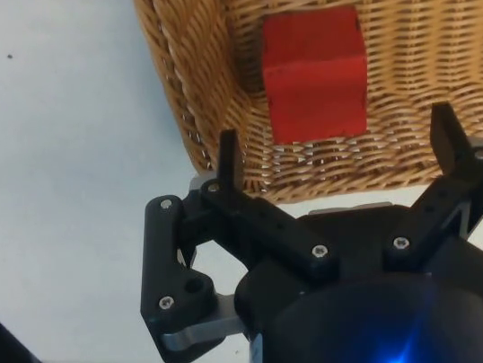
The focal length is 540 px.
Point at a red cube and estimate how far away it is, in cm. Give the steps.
Pixel: (313, 72)
Edge pixels: (307, 11), (323, 139)
Size in the image = √((323 − 307)² + (139 − 11)²) = 129 px
Actual size ≈ 6.8 cm
Distance from the camera = focal length × actual size ÷ size in the image = 540 × 6.8 ÷ 129 = 28.5 cm
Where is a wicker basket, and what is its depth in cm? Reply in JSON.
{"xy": [180, 76], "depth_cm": 26.1}
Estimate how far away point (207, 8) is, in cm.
27.7
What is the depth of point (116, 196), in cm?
42.2
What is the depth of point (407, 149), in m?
0.33
